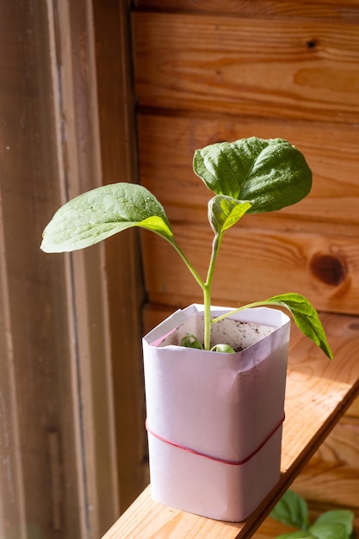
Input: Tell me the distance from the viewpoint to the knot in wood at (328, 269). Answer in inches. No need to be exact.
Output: 35 in
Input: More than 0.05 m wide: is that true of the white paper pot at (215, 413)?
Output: yes
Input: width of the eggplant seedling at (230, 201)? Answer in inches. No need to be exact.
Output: 5 in
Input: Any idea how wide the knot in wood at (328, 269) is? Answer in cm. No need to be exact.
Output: 3 cm
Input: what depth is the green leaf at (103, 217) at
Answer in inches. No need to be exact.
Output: 23 in
